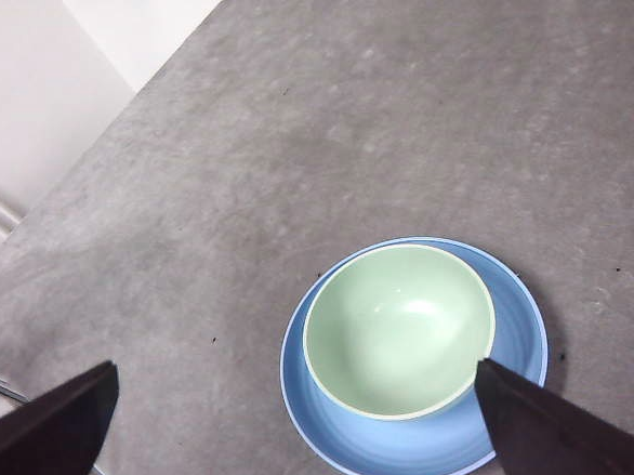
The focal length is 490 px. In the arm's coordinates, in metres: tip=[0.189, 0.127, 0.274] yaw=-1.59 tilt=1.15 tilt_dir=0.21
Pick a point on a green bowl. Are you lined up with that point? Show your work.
Green bowl: pixel (399, 327)
Spot straight below the gripper: below the image
Error right in the image ≈ -0.024 m
Error up in the image ≈ 0.167 m
Image right, in the arm's axes = (cos(yaw), sin(yaw)) = (cos(-1.59), sin(-1.59)) = (-0.019, -1.000)
Image up, in the arm's axes = (-sin(yaw), cos(yaw)) = (1.000, -0.019)
Move = error right × image right + error up × image up = -0.024 × (-0.019, -1.000) + 0.167 × (1.000, -0.019) = (0.167, 0.021) m
Target = tip + move = (0.189, 0.127) + (0.167, 0.021) = (0.356, 0.148) m
Distance to move = √(0.167² + 0.021²) = 0.168 m
Lined up (within 0.02 m)? 0.168 ≥ 0.02, so no
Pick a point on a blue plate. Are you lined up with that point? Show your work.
Blue plate: pixel (435, 448)
Spot straight below the gripper: below the image
Error right in the image ≈ -0.013 m
Error up in the image ≈ 0.066 m
Image right, in the arm's axes = (cos(yaw), sin(yaw)) = (cos(-1.59), sin(-1.59)) = (-0.019, -1.000)
Image up, in the arm's axes = (-sin(yaw), cos(yaw)) = (1.000, -0.019)
Move = error right × image right + error up × image up = -0.013 × (-0.019, -1.000) + 0.066 × (1.000, -0.019) = (0.066, 0.012) m
Target = tip + move = (0.189, 0.127) + (0.066, 0.012) = (0.255, 0.139) m
Distance to move = √(0.066² + 0.012²) = 0.067 m
Lined up (within 0.02 m)? 0.067 ≥ 0.02, so no
